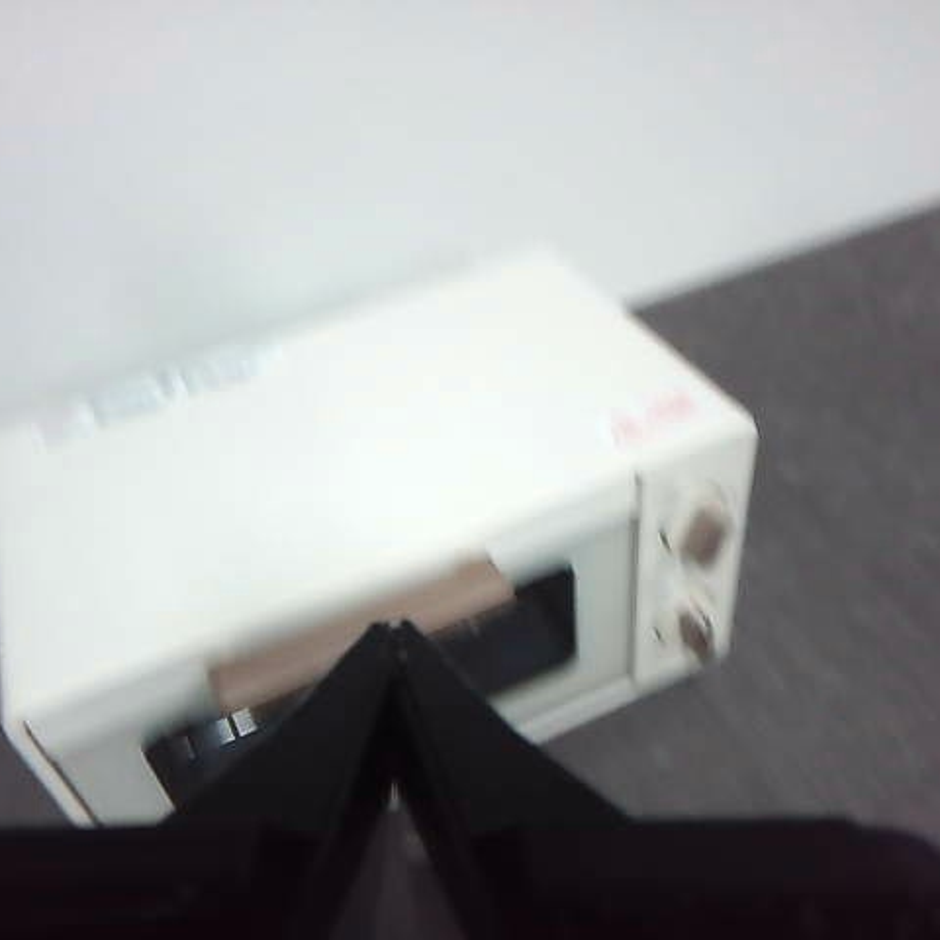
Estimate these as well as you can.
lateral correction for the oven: left
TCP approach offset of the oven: 0.263 m
